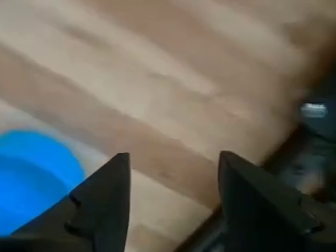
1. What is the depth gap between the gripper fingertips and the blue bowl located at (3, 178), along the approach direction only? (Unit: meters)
0.126 m
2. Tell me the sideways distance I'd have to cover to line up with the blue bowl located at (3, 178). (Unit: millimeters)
left 123 mm
